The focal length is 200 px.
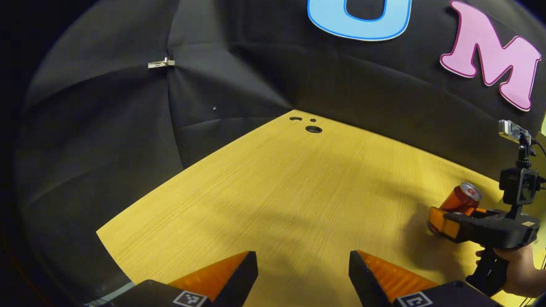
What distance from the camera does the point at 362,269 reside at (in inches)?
4.02

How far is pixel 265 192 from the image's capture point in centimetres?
35.8

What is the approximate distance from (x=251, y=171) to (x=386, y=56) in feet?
1.631

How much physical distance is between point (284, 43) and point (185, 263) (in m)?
0.677

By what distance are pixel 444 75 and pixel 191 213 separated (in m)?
0.701

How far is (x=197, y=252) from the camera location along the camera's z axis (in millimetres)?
236

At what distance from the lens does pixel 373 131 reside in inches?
23.66

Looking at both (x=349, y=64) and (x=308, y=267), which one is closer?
(x=308, y=267)

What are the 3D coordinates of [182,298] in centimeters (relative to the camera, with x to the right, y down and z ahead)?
(-5.1, 7.9, 6.4)

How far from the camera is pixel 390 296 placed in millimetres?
62

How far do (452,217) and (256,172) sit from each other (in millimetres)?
377

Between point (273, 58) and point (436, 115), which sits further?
point (273, 58)

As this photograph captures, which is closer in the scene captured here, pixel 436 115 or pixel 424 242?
pixel 424 242

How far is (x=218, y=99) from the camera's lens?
27.49 inches

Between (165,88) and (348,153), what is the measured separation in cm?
65.3

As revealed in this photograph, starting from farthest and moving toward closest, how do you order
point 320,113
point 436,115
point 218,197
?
point 320,113, point 436,115, point 218,197

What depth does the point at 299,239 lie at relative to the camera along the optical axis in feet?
0.872

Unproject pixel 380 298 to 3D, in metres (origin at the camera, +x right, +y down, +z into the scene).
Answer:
(0.053, 0.087, 0.064)

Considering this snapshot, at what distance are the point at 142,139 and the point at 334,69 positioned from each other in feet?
2.264

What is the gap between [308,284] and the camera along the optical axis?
0.198 metres

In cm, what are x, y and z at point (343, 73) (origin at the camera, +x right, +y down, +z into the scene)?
(20.1, -27.9, 52.5)

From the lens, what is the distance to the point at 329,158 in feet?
1.545

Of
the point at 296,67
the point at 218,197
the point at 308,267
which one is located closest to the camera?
the point at 308,267
